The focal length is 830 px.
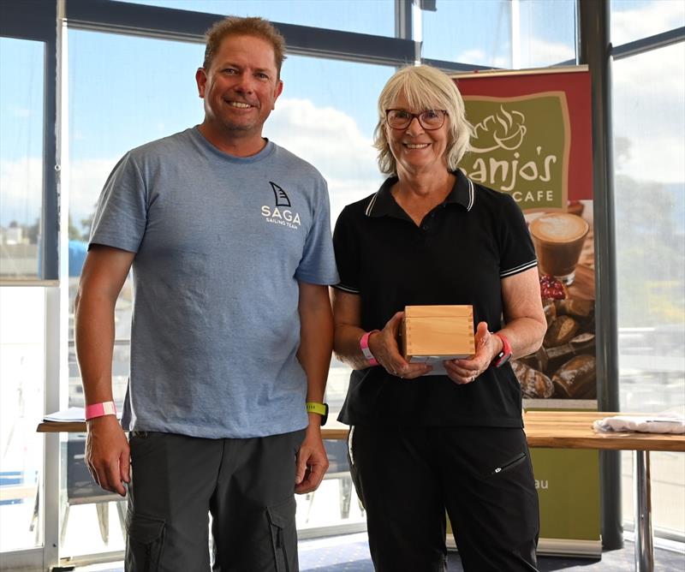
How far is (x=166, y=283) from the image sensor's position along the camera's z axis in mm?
1679

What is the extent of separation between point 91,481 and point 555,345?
227 cm

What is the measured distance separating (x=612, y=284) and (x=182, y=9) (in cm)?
255

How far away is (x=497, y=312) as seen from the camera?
1.91 m

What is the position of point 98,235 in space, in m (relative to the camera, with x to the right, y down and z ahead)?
(-0.49, -0.10, 1.66)

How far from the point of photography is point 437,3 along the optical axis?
446 cm

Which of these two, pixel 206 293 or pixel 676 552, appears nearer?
pixel 206 293

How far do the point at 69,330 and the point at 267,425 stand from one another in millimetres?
2535

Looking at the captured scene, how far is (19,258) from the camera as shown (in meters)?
3.79

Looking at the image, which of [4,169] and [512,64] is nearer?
[4,169]

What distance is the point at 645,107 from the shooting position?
13.8 feet

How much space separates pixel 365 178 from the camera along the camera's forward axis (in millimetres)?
4504

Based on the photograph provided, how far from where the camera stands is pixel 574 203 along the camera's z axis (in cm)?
382

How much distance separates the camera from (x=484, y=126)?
3.93m

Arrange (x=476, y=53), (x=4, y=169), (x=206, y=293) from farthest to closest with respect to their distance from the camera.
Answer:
(x=476, y=53), (x=4, y=169), (x=206, y=293)

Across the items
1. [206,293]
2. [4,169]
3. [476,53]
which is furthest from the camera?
[476,53]

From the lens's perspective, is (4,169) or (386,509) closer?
(386,509)

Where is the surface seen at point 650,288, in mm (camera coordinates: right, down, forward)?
(1559, 15, 4215)

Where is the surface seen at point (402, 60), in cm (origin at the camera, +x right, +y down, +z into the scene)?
(32, -121, 446)

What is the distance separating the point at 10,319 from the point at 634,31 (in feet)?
11.1

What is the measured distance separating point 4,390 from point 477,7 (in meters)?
3.11

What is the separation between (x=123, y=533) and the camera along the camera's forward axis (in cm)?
412

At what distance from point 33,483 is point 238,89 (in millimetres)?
2855
